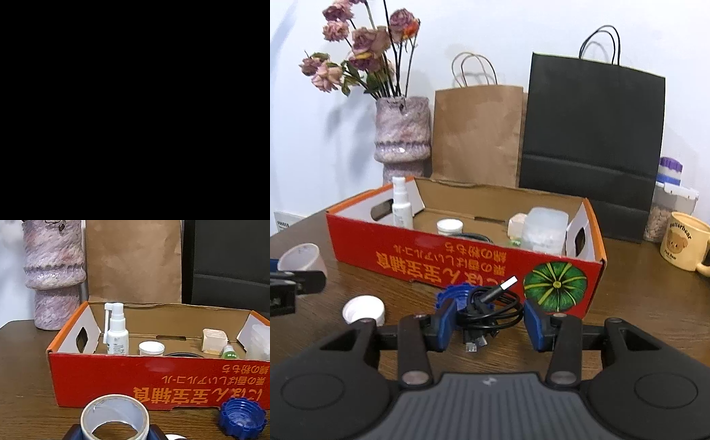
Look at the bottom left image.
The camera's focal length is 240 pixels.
Q: What's farther from the viewpoint: the tape roll located at x=114, y=430 or the spot at x=71, y=271?
A: the spot at x=71, y=271
Q: distance camera the spot at x=64, y=300
Answer in cm.
A: 49.6 cm
Q: What's the camera depth reading for the red box located at x=183, y=381, in cm?
A: 24.8 cm
Q: Does the spot at x=268, y=438 appear deeper in the image than the spot at x=107, y=329? True or false?
A: false
Q: Is it the spot at x=186, y=413 or the spot at x=6, y=331 that's farther from the camera?
A: the spot at x=6, y=331
Q: For this image, determine the depth of the spot at x=25, y=263. Answer in cm.
A: 45.7 cm
Q: Quick check: how far is the red box located at x=183, y=381 from the tape roll located at x=114, y=430, in cm?
A: 8.8 cm
Q: If you stretched a string from the spot at x=268, y=438 straight to the spot at x=107, y=329, how long would it be, in cm?
A: 24.6 cm
